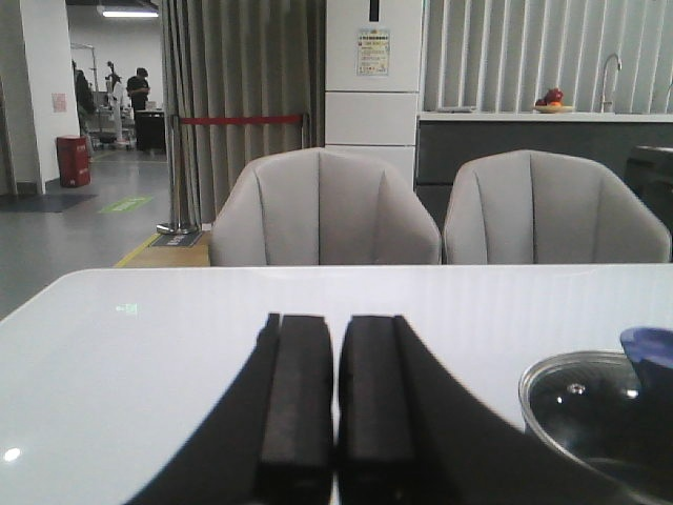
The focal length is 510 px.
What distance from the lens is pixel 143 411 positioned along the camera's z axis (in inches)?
18.81

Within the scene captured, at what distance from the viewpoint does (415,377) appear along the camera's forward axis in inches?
3.50

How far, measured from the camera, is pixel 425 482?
0.237 feet

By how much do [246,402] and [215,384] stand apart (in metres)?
0.471

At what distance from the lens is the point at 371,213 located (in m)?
1.162

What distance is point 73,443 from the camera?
43.4 centimetres

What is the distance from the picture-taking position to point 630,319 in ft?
2.282

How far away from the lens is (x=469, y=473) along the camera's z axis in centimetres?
6.6

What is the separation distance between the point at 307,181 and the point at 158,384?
2.377 ft

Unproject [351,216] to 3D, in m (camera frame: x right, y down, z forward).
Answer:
(0.033, -0.030, 1.172)

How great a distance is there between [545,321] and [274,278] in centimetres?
40.3

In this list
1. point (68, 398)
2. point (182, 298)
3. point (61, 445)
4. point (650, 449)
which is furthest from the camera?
point (182, 298)

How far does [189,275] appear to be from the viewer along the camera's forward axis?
82.8 centimetres

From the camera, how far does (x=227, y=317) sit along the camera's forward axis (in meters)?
0.681

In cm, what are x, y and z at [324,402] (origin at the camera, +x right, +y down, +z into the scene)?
(-0.2, 2.9, 8.7)

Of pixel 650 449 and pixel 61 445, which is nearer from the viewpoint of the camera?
pixel 650 449

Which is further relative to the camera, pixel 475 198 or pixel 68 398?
pixel 475 198

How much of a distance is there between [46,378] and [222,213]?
1.925 ft

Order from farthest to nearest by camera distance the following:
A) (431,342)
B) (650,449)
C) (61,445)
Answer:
1. (431,342)
2. (61,445)
3. (650,449)

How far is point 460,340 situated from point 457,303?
117mm

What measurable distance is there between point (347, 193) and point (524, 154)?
445 mm

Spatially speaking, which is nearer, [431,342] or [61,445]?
[61,445]

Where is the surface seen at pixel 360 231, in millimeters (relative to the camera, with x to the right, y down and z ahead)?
(52, 6, 1166)
